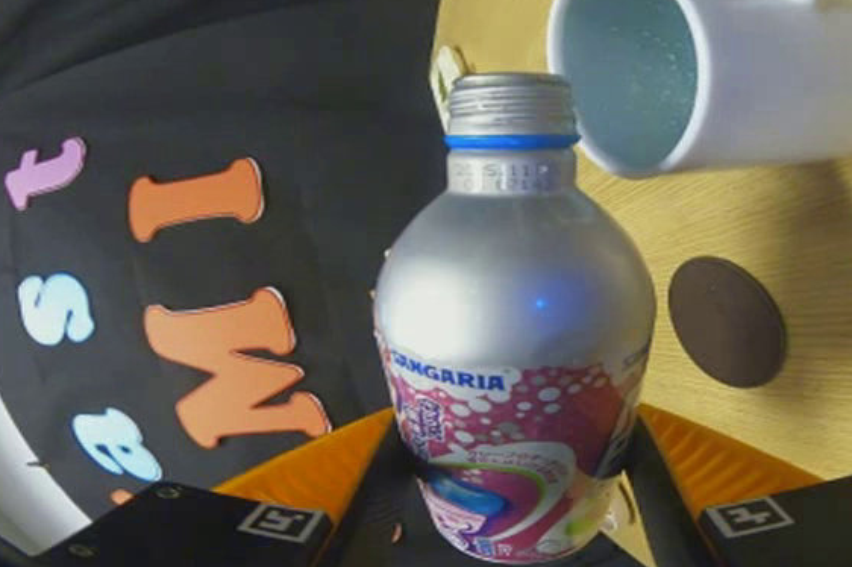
To guide a person at the camera from the white cup to the bottle near (511, 290), do I say go right or left? Return JSON.
=> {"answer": "left"}
Would moving the white cup leftward in the camera view bring it horizontally closer to the bottle near (511, 290)? Return JSON.
=> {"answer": "yes"}
Ranked by vertical place in the image, with rank 1 nearest the top edge, which of the white cup or the bottle near (511, 290) has the lower-numbered rank? Return JSON.
=> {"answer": "the white cup"}
